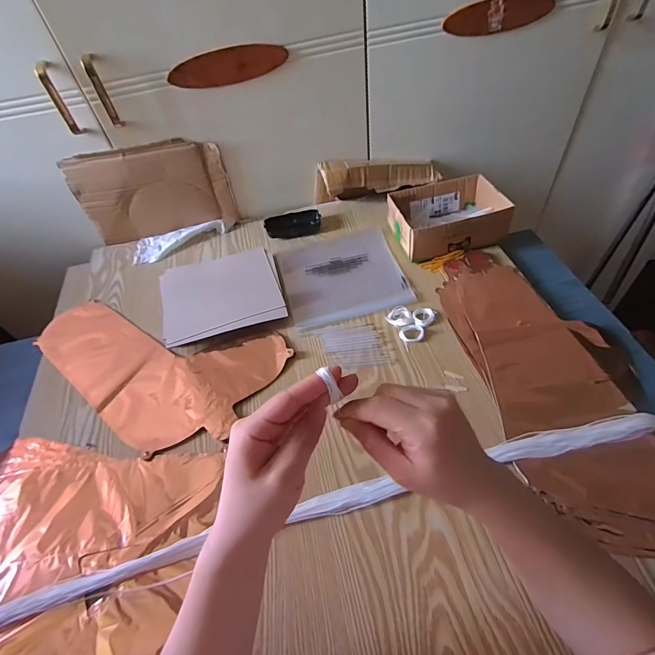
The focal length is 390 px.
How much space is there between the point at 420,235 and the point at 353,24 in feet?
1.196

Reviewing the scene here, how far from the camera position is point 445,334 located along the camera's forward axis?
23.05 inches

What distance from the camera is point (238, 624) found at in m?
0.282

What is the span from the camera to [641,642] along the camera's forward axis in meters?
0.282

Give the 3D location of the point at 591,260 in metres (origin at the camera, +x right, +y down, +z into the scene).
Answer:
(0.798, -0.202, 1.166)

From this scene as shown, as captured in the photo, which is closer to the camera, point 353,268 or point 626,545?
point 626,545

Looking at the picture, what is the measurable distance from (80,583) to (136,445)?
0.155 m

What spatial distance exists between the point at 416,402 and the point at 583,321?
481 mm

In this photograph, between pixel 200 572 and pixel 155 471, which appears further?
pixel 155 471

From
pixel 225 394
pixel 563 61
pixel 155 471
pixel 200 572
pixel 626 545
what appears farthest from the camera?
pixel 563 61

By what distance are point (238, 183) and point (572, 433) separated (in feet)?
2.343

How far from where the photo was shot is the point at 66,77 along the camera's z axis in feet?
1.948

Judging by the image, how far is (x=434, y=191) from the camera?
72.3cm

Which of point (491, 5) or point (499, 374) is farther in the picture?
point (491, 5)

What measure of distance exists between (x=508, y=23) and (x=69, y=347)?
3.018 ft

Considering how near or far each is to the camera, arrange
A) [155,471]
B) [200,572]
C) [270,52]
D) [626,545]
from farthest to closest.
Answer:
[270,52], [155,471], [626,545], [200,572]

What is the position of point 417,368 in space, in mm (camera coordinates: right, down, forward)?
(130, 58, 555)

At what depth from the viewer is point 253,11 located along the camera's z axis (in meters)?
0.623

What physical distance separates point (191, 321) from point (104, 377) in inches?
6.01

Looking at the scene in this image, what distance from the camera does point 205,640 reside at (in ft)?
0.866

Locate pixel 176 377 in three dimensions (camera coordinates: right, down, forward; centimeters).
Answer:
(-22.8, 7.6, 58.1)

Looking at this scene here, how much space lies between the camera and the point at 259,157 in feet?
2.534

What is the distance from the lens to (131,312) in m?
0.684
